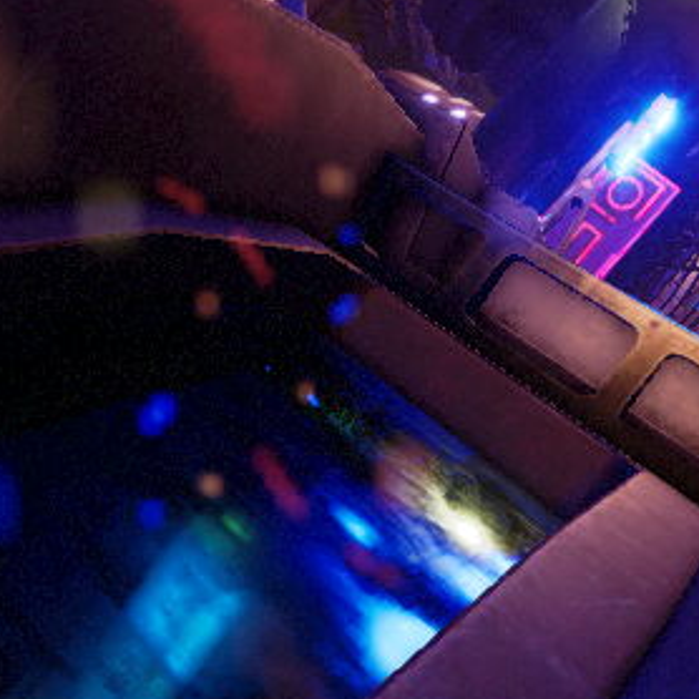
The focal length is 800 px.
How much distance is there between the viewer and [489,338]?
254 cm

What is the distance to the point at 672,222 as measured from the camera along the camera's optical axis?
88.0 ft

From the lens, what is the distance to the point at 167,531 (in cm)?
130

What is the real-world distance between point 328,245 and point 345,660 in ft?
5.51

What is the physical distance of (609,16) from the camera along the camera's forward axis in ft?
83.5

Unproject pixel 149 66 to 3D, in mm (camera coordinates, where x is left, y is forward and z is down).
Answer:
(459, 1780, -637)

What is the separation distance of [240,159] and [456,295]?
85 centimetres

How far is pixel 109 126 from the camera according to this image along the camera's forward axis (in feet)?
5.71

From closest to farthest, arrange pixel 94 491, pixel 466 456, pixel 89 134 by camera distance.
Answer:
pixel 94 491, pixel 89 134, pixel 466 456

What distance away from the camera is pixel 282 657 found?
1.18 metres

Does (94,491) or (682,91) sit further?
(682,91)

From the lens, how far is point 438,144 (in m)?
3.06

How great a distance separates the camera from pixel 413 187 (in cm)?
276

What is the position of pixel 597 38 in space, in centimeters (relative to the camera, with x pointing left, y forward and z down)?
(-740, 2576, -952)

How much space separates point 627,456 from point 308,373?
3.14 ft

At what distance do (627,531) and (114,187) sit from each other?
130 cm

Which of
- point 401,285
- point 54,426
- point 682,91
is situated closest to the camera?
point 54,426

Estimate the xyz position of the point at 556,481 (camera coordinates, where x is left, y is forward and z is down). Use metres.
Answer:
(-0.55, 2.26, 0.36)

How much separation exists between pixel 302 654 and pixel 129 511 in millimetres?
364

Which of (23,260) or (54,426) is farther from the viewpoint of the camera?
(23,260)

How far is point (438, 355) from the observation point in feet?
8.04

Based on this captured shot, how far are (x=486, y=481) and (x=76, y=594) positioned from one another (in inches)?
45.9
